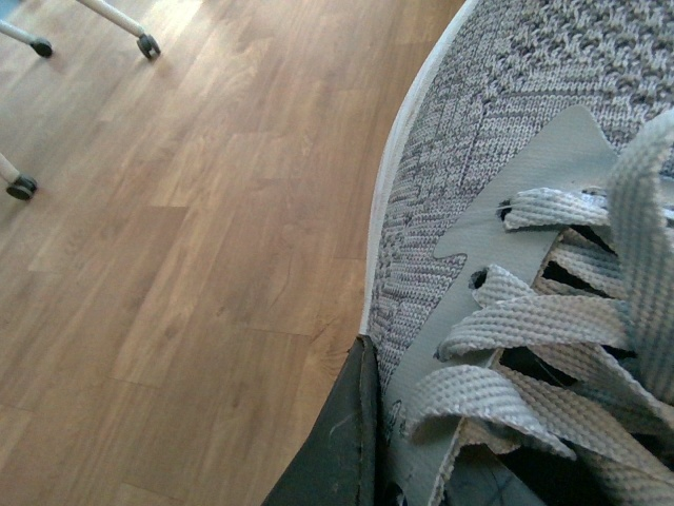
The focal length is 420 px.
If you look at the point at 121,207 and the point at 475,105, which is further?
the point at 121,207

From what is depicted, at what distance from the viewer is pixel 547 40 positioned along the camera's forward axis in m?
0.097

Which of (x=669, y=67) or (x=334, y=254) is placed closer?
(x=669, y=67)

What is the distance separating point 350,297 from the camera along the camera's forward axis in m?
0.609

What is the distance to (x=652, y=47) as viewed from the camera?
8.3cm

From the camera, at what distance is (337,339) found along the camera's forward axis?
22.87 inches

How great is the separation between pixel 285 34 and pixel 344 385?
3.999 feet

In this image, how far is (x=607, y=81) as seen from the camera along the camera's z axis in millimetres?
84

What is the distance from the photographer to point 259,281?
0.669 m

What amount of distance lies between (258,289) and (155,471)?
28.7 centimetres

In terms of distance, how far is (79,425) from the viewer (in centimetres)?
63.5

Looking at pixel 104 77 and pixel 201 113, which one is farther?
pixel 104 77

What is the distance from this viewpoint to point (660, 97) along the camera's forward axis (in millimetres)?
77

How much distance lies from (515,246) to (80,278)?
0.903 m

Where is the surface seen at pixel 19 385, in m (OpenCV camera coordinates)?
(-0.541, 0.215, 0.711)

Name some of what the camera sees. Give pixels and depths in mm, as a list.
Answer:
- lifted sneaker [506, 137]: 89 mm
- floor [190, 211]: 814 mm

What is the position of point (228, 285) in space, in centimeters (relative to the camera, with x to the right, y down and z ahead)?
(-17.6, 4.2, 68.5)

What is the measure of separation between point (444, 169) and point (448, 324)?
41mm
